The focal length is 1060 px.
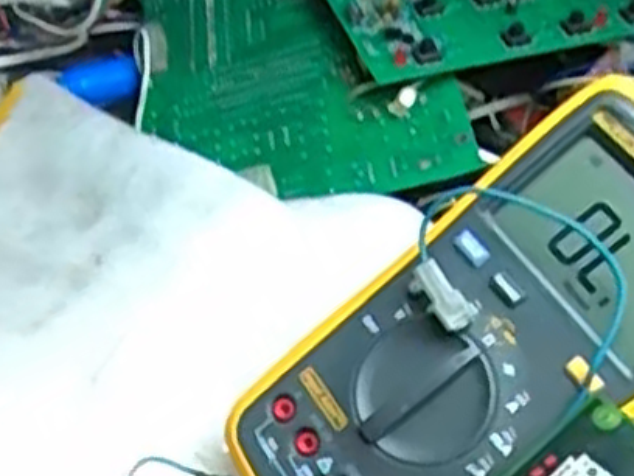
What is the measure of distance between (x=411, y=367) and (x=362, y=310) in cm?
2.7

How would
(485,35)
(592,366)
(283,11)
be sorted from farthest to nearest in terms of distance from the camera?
1. (283,11)
2. (485,35)
3. (592,366)

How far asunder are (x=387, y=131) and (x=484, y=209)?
15.8 cm

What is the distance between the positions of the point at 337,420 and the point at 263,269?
86mm

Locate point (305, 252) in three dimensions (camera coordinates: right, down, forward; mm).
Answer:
(-5, 6, 416)

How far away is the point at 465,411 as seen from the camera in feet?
1.078

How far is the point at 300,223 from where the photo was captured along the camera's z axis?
420 millimetres

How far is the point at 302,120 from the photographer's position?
519mm

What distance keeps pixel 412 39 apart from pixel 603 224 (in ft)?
0.672

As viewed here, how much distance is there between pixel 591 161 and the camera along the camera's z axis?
33.9cm

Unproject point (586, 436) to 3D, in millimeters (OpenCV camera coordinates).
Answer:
(76, 56, 311)

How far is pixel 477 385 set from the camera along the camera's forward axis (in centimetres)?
32.9

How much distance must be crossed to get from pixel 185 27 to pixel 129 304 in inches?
9.57

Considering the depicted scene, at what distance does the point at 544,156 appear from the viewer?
13.56 inches

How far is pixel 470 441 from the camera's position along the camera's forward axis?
32.6 cm

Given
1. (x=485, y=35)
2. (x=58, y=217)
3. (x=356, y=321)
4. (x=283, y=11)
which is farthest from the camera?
(x=283, y=11)

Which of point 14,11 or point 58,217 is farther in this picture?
point 14,11

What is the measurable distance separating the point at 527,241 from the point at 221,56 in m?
0.274

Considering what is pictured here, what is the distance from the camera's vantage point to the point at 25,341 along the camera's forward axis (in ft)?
1.347

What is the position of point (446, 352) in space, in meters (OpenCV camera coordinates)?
(0.040, 0.035, 0.334)

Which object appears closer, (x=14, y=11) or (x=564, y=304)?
(x=564, y=304)

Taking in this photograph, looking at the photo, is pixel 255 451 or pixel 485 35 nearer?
pixel 255 451

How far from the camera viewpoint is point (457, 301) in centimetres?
33.4
